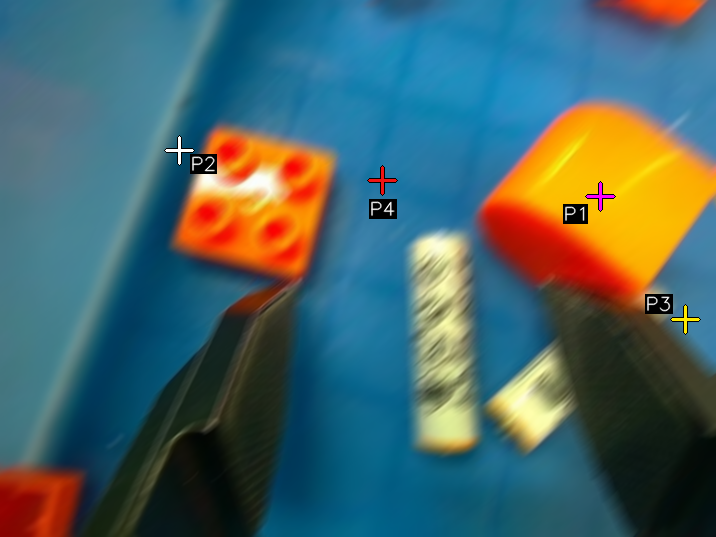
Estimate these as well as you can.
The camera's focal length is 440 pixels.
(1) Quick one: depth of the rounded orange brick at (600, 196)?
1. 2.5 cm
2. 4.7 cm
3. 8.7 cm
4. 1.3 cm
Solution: 3
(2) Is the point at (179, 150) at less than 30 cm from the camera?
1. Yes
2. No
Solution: 1
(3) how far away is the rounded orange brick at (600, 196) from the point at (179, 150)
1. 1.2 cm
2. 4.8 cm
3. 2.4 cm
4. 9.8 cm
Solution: 4
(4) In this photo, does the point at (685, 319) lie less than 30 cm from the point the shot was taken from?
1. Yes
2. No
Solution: 1
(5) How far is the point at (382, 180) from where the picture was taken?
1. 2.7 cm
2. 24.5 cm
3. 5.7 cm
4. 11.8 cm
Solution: 4
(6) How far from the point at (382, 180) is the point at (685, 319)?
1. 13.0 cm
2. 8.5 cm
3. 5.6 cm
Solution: 2
